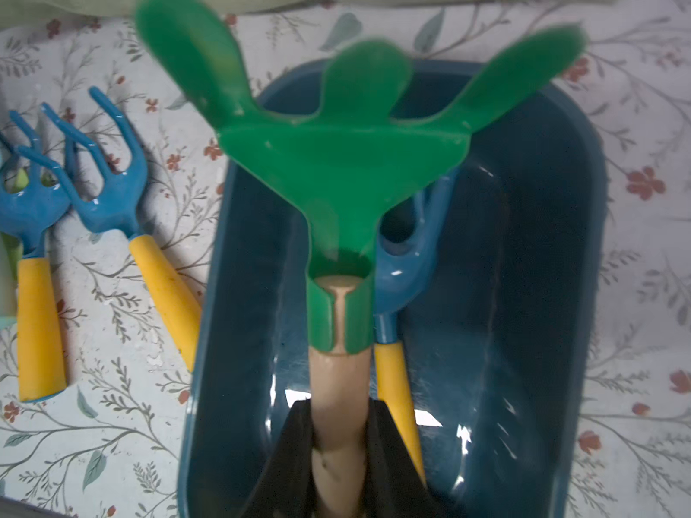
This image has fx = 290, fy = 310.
Prompt: please estimate depth for the blue rake at (411, 269)
(Unit: centimetres) Number only.
Response: 15.9

Prompt: How far is the box at (555, 269) from pixel (265, 374) in centimetres? Number only.
Response: 17.5

Prompt: Give me the range from the camera to the box at (555, 269). (Unit: centimetres) Number only.
Response: 13.4

